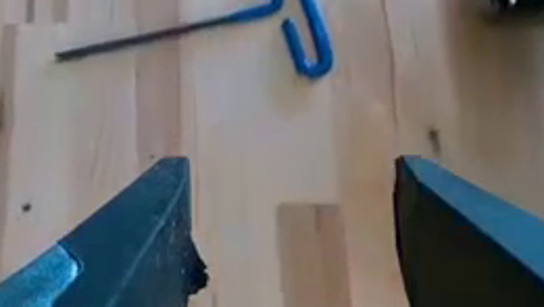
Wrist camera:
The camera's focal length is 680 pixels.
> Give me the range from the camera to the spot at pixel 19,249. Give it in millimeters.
406 mm
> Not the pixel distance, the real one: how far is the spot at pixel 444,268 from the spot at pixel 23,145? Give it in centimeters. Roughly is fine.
37 cm
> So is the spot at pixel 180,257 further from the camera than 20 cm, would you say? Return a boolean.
false
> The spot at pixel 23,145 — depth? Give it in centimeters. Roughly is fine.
42 cm
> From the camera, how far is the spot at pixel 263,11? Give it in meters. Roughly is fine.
0.46 m
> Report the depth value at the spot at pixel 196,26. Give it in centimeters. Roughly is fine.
45 cm
